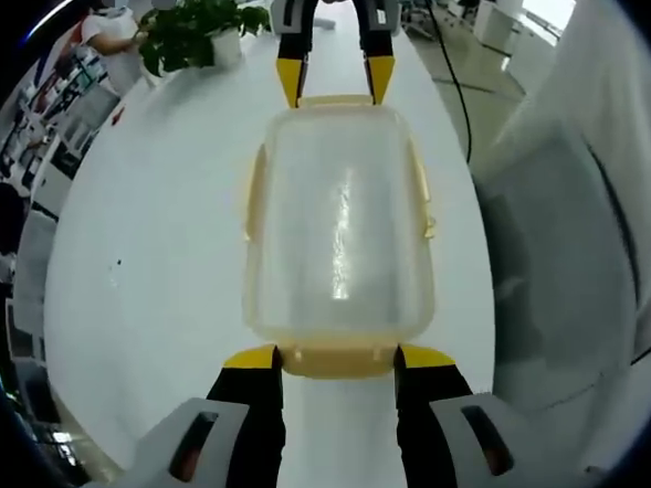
- Depth of the point at (x=358, y=400) from the viewer?
- roughly 21.6 cm
- Point to a white tabletop.
- (x=155, y=303)
- How far do you reckon the point at (x=511, y=255) is from the point at (x=238, y=204)?
- roughly 38.7 cm
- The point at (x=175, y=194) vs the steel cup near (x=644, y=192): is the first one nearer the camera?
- I don't see the steel cup anywhere in the frame.
